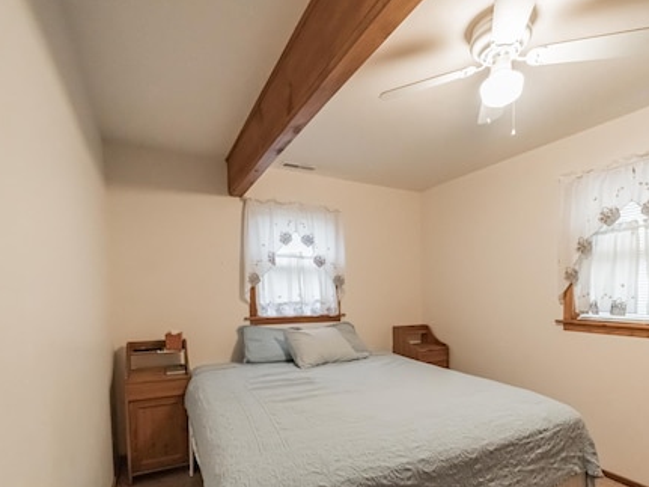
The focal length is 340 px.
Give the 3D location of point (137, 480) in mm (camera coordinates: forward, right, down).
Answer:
(2199, -1232, 1588)

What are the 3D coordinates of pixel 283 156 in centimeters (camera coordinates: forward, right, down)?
(286, -32, -70)

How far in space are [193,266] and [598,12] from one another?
285 centimetres

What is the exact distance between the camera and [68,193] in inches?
55.3

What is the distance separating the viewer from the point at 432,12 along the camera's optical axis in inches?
52.5

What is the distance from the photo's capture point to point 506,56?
1.38 m

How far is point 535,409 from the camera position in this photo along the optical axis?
159 centimetres

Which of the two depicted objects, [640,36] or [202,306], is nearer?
[640,36]

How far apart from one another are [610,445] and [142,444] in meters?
3.12

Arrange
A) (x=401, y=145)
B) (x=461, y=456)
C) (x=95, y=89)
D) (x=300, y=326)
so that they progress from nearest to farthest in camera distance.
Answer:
(x=461, y=456) < (x=95, y=89) < (x=401, y=145) < (x=300, y=326)

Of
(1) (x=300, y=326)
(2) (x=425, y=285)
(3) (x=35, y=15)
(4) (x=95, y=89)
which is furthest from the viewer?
(2) (x=425, y=285)

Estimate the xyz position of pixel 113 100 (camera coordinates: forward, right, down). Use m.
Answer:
(2.09, -1.21, -0.81)

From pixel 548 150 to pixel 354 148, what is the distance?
150 centimetres

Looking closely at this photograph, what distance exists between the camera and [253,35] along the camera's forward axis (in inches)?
60.8

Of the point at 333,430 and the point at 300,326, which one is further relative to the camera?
the point at 300,326

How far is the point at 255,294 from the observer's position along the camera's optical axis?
9.80 feet

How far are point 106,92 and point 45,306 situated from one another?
57.3 inches

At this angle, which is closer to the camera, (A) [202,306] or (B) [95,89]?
(B) [95,89]

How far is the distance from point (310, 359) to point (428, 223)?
205 cm

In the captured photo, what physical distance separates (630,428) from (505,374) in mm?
877

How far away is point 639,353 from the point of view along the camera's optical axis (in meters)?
1.95

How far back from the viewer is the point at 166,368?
256 cm

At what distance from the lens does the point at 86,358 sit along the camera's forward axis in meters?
1.62
